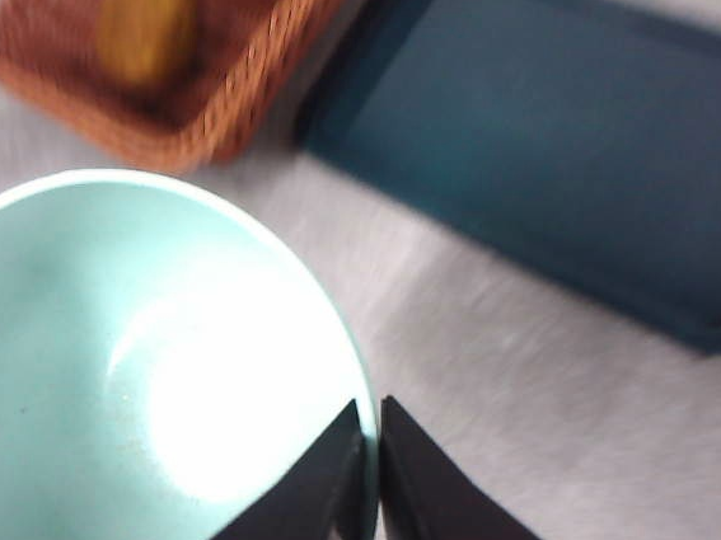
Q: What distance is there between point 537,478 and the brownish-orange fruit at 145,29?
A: 31.9 cm
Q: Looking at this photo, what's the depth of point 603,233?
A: 28.4 cm
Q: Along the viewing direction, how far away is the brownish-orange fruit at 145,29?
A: 33.4 cm
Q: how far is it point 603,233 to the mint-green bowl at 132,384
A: 22.6 cm
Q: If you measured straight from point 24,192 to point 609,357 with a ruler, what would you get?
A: 24.7 cm
